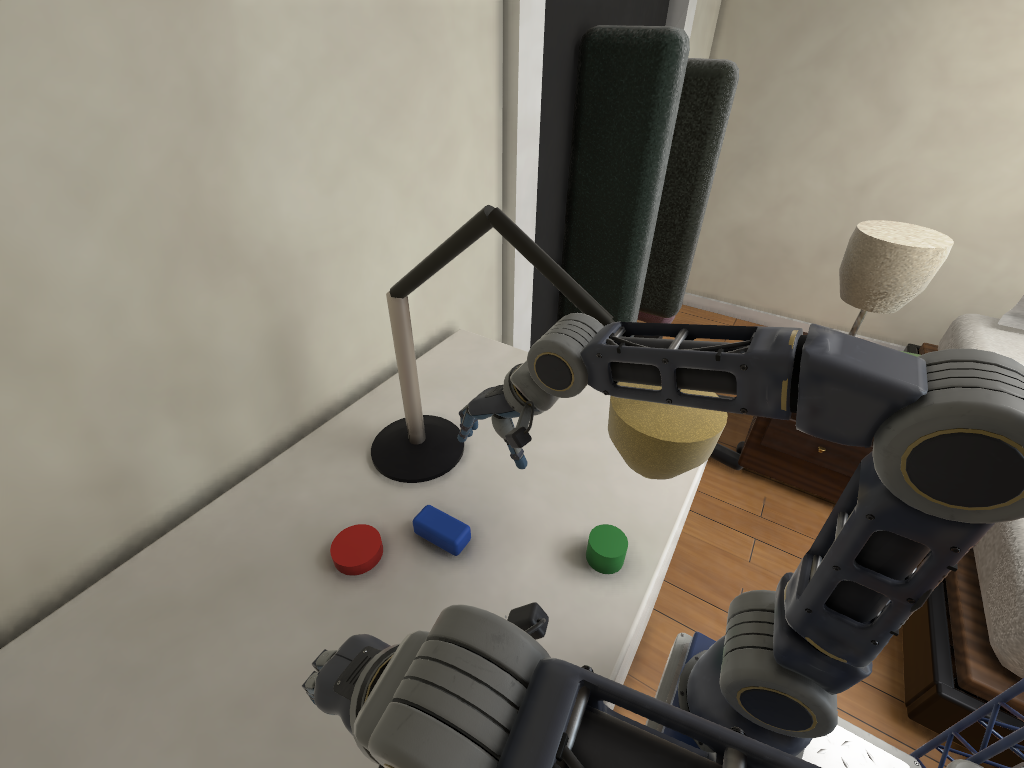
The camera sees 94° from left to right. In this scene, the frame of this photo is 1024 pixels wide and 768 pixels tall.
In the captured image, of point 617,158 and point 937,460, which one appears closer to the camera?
point 937,460

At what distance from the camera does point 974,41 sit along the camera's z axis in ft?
7.492

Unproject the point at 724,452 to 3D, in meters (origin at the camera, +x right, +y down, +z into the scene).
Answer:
(1.026, 0.331, 2.307)

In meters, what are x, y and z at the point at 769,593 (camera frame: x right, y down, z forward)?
(0.312, 0.254, 0.578)

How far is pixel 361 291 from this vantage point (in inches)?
43.79

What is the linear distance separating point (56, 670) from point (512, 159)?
4.713 ft

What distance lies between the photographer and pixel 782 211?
305.0 cm

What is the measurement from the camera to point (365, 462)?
1.005m

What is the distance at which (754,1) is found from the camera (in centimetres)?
262.5

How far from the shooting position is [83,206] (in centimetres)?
64.0

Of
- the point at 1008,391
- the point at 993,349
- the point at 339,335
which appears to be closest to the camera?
the point at 1008,391

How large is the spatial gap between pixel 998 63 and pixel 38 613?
3915 mm

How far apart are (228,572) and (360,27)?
100.6 cm

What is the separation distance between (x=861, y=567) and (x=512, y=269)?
133.7cm

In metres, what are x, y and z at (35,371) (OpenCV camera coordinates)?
(-0.653, -0.017, 0.654)

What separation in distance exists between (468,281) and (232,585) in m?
1.000

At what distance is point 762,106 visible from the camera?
2.837 metres

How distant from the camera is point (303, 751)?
604 millimetres

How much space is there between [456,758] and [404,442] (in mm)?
846

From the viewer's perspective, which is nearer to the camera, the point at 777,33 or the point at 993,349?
the point at 993,349

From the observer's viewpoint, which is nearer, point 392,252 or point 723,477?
point 392,252

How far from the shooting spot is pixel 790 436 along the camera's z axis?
2023mm

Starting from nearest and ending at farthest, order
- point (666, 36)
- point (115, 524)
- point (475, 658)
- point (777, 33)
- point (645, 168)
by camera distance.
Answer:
point (475, 658) < point (115, 524) < point (666, 36) < point (645, 168) < point (777, 33)
